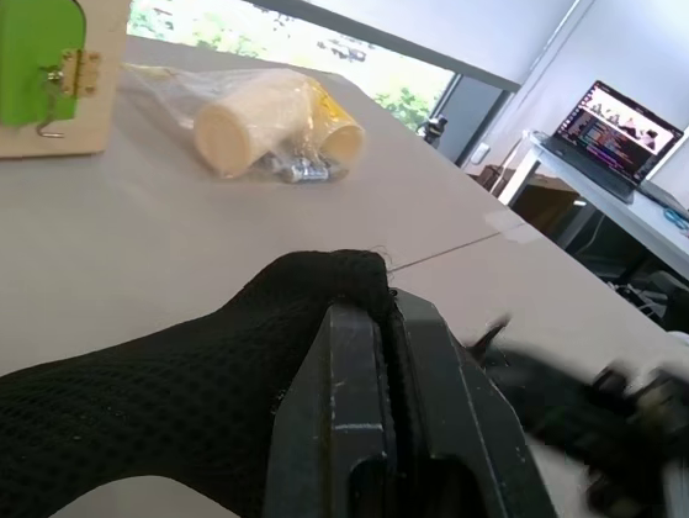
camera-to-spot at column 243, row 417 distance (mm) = 88
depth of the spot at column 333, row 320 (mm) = 82
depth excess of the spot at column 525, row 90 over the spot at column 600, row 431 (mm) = 1201
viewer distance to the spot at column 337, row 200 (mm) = 433
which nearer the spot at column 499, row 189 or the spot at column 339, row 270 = spot at column 339, row 270
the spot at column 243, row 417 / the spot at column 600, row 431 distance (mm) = 135
